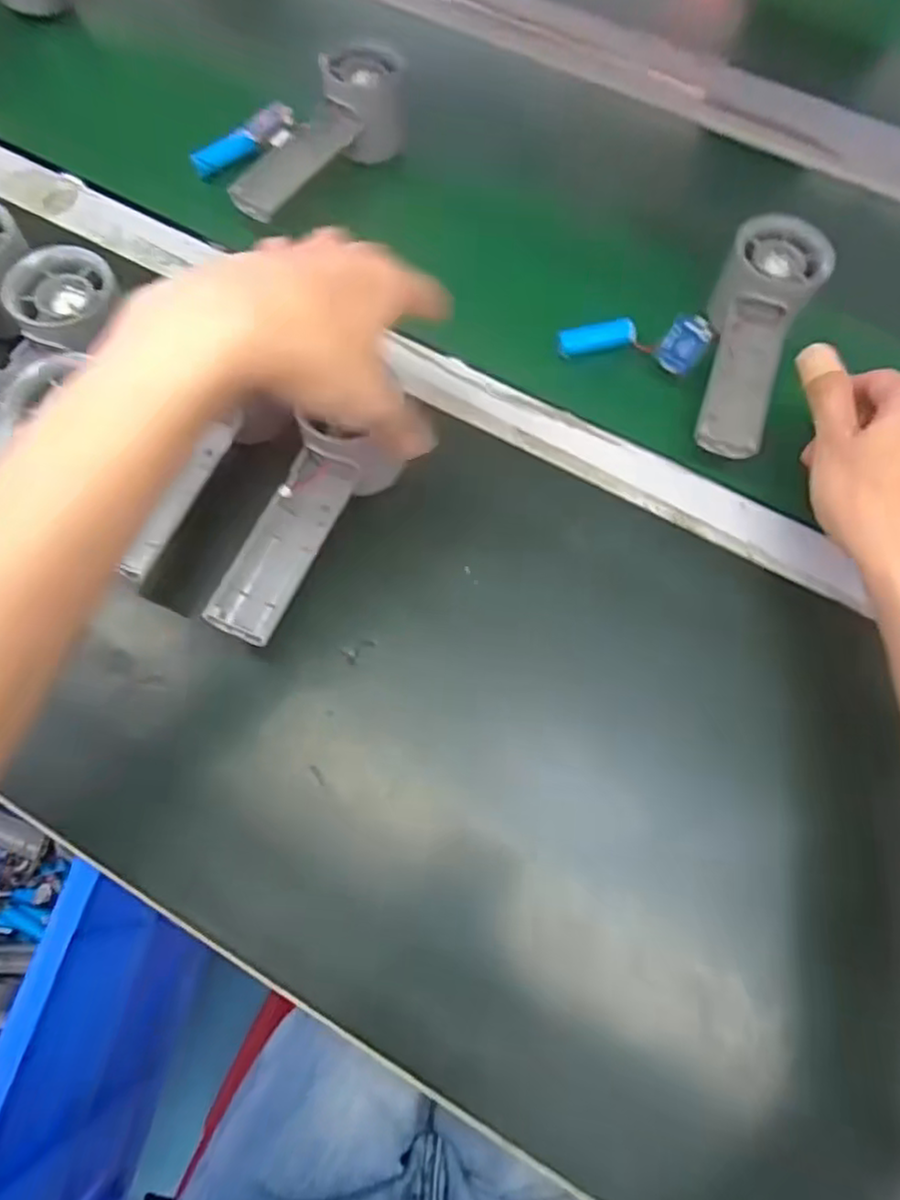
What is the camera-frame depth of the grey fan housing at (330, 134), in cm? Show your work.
Edge pixels: (390, 48), (268, 223)
Physical size across the view ≈ 15.5 cm
Size in the image = sqrt((390 - 268)^2 + (223 - 48)^2) = 213 px
Focal length ≈ 660 px
Distance from the camera = focal length * physical size / size in the image = 660 * 15.5 / 213 = 48.0 cm
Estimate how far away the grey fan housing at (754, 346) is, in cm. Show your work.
Edge pixels: (799, 218), (703, 450)
Physical size across the view ≈ 15.6 cm
Size in the image = sqrt((799 - 703)^2 + (450 - 218)^2) = 251 px
Distance from the camera = focal length * physical size / size in the image = 660 * 15.6 / 251 = 41.0 cm
